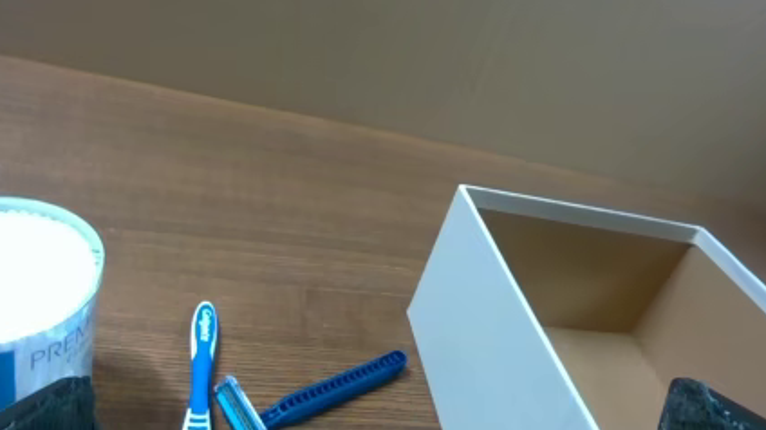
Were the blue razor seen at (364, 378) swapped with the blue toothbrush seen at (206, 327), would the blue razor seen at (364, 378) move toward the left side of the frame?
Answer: Yes.
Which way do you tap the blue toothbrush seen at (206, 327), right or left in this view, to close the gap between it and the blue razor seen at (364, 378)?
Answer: Right.
